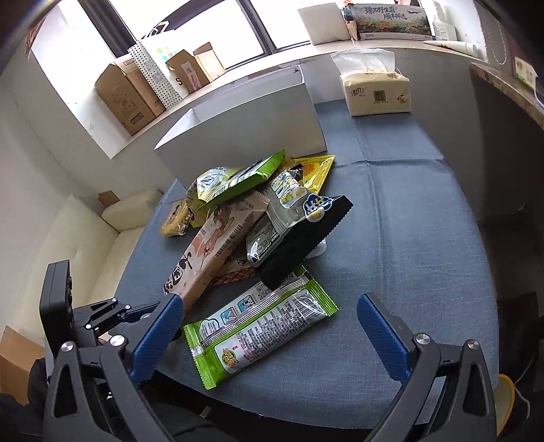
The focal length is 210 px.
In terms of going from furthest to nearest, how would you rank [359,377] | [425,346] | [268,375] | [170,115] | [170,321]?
[170,115] → [268,375] → [359,377] → [170,321] → [425,346]

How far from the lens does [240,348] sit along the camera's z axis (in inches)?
6.75

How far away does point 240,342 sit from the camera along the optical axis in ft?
0.572

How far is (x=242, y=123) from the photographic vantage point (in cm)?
28.2

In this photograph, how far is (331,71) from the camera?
36.7cm

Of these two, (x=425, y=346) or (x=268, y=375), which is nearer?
(x=425, y=346)

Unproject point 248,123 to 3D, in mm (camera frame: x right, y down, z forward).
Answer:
(-29, -168, 281)

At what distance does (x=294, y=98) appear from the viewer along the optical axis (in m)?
0.243

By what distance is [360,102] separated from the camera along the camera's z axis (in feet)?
1.025

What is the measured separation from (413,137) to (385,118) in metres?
0.087

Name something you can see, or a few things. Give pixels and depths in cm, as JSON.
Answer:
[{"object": "green pack", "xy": [261, 329], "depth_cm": 17.5}]

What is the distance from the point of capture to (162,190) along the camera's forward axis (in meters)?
0.880

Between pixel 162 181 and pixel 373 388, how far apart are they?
97.1cm

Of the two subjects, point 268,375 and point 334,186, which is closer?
point 268,375

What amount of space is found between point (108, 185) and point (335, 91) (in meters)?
1.196

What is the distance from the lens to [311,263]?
21.1cm

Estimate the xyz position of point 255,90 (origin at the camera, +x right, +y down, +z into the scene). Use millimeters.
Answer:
(-29, -332, 398)

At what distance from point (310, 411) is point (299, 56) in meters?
0.653
